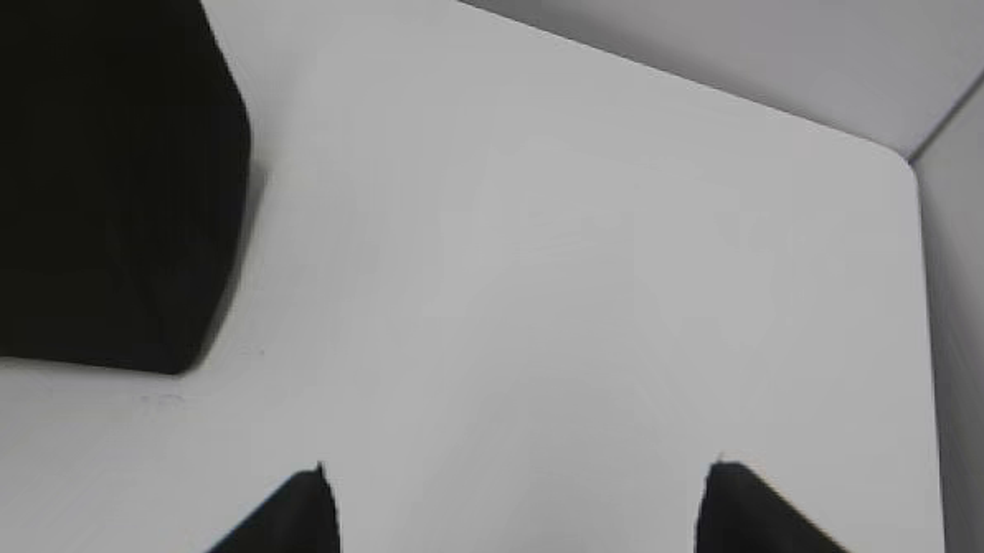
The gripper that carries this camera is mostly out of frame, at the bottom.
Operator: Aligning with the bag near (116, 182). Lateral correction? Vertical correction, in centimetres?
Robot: 15.7 left / 0.6 up
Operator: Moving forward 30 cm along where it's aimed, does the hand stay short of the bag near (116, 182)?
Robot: No
